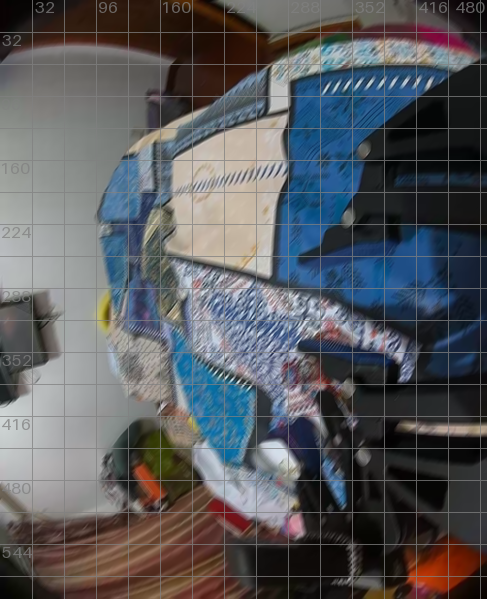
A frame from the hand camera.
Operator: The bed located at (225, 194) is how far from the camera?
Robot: 24.5 cm
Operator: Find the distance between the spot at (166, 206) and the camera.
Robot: 38.3 cm
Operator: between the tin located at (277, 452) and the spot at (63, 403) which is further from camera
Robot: The spot at (63, 403)
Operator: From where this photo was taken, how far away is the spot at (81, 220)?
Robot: 105.7 cm
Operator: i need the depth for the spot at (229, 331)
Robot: 24.2 cm
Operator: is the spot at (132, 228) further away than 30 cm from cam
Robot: Yep
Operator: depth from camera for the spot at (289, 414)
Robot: 21.9 cm
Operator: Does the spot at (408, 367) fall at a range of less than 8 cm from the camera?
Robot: Nope
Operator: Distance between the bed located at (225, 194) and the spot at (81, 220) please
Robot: 132.5 cm
